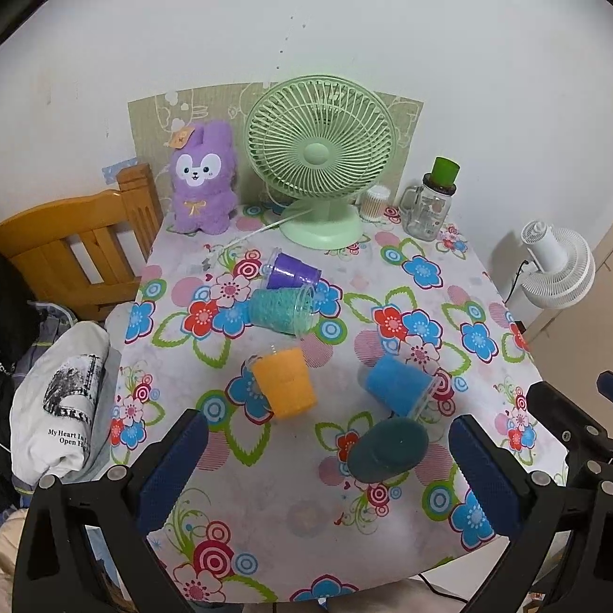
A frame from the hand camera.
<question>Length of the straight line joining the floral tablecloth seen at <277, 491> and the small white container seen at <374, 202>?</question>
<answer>0.556 metres</answer>
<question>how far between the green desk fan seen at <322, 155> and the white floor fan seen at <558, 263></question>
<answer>0.756 metres</answer>
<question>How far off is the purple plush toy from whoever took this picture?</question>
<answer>0.438 metres</answer>
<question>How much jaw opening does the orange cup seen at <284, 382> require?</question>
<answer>0.059 metres</answer>
